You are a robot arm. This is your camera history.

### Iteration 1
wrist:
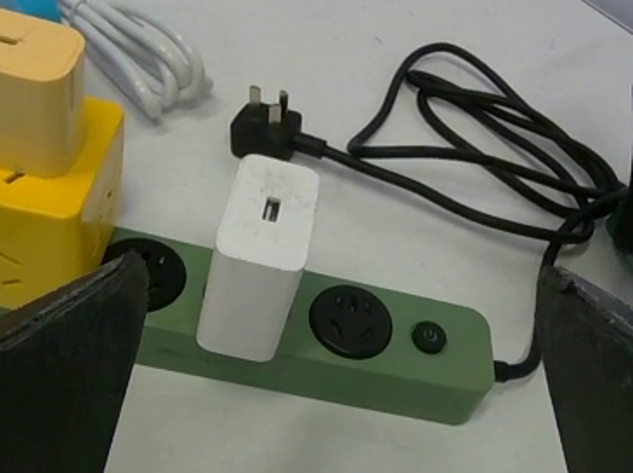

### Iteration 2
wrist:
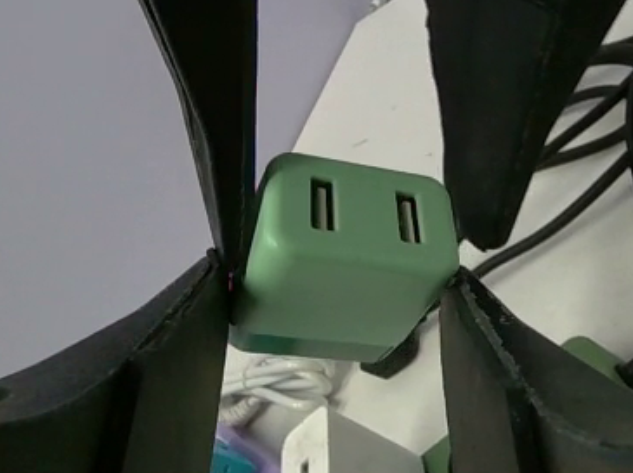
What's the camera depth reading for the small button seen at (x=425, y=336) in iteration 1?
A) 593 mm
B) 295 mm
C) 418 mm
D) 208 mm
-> B)
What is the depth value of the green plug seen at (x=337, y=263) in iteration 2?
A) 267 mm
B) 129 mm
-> B)
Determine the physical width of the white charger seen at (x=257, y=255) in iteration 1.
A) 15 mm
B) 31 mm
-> B)
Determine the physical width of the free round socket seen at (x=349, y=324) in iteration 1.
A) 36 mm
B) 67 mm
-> A)
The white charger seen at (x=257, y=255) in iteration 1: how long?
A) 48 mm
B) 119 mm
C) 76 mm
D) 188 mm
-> C)
